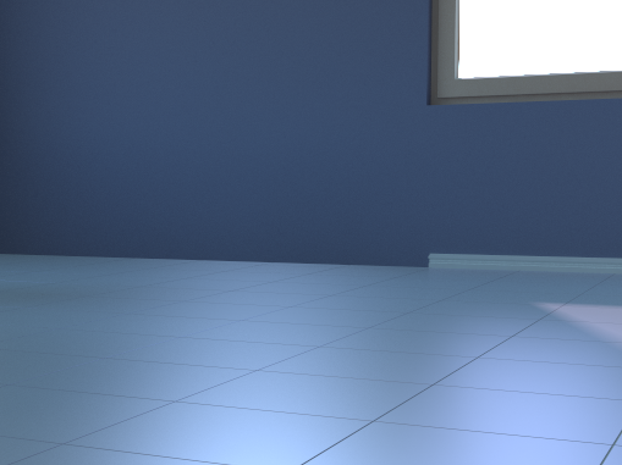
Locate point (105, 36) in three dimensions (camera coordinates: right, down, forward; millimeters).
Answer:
(-1034, -988, 5472)

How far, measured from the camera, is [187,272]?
15.2ft

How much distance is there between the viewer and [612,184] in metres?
4.56

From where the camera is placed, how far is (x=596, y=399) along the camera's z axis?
2.02 meters

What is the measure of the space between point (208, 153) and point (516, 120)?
1482mm

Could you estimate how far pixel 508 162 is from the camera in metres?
4.72

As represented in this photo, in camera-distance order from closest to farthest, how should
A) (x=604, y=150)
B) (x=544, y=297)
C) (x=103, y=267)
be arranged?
(x=544, y=297) → (x=604, y=150) → (x=103, y=267)

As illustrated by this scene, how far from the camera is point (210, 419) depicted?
1840mm

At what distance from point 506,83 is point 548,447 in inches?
129

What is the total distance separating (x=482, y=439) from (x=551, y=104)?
3143mm

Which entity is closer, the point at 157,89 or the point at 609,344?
the point at 609,344

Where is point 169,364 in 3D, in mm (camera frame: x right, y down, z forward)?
(-315, 293, 2382)

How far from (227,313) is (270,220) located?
191 cm

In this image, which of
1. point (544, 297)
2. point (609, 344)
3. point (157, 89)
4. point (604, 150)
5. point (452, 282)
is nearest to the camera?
point (609, 344)

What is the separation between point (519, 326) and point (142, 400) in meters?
1.34

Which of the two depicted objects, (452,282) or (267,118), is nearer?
(452,282)

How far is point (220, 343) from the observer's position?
2.68m

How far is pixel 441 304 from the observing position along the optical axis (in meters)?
3.50

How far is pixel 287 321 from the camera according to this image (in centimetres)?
309

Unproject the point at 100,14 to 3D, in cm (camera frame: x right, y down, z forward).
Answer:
(-106, -110, 548)

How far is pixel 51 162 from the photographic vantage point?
5639 mm

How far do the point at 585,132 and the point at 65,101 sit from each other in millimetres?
2608
